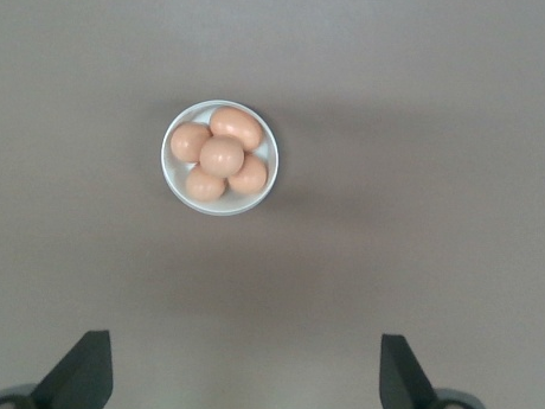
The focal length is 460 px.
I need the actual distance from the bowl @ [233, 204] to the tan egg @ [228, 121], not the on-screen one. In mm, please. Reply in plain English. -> I get 88 mm.
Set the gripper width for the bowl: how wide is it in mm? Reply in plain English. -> Close to 120 mm.
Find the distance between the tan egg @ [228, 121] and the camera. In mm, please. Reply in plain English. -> About 462 mm.
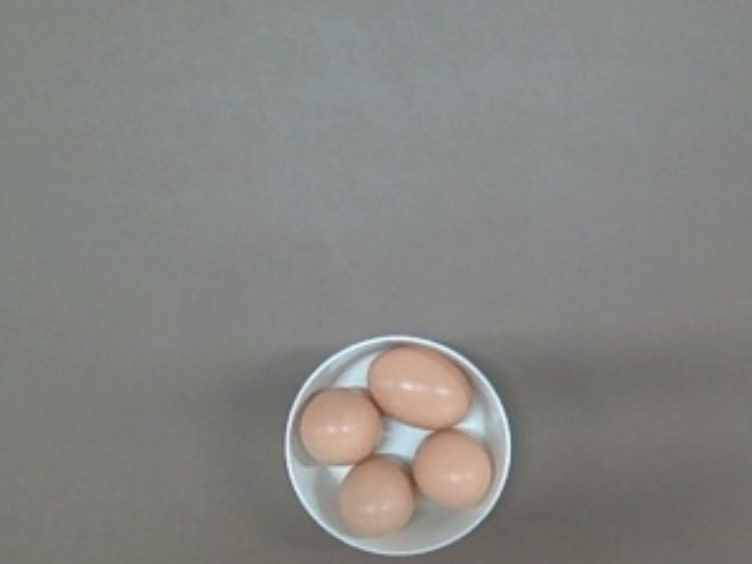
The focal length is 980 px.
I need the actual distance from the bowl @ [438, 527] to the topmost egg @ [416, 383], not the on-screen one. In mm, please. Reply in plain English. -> I get 80 mm.
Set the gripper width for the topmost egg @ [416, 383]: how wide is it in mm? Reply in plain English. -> Close to 39 mm.
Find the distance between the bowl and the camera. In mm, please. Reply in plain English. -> About 532 mm.
